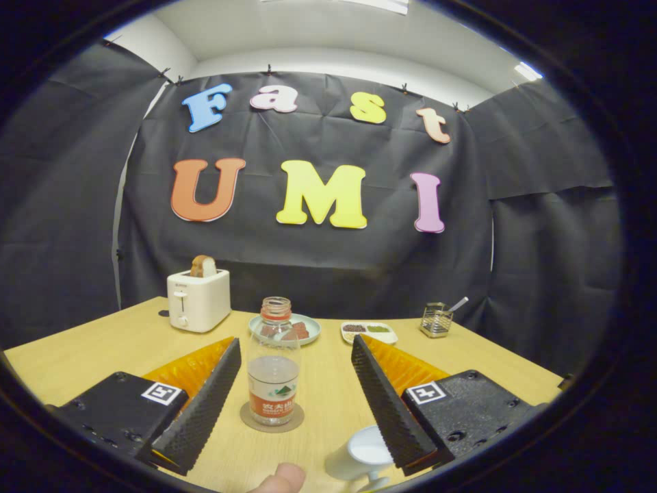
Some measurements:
### What is the depth value of the pale plate seen at x=311, y=327?
1. 0.580 metres 2. 0.129 metres 3. 1.230 metres 4. 0.274 metres
1. 0.580 metres

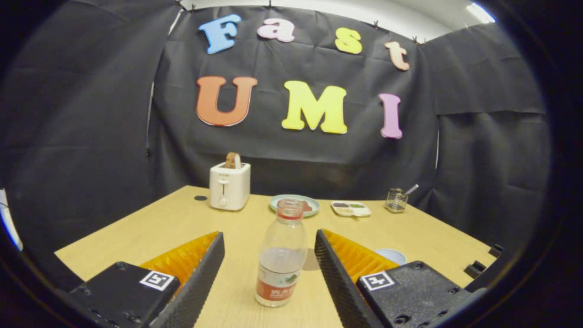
### What is the depth value of the wooden bench seen at x=416, y=236?
1. 1.844 metres 2. 0.933 metres 3. 0.472 metres
3. 0.472 metres

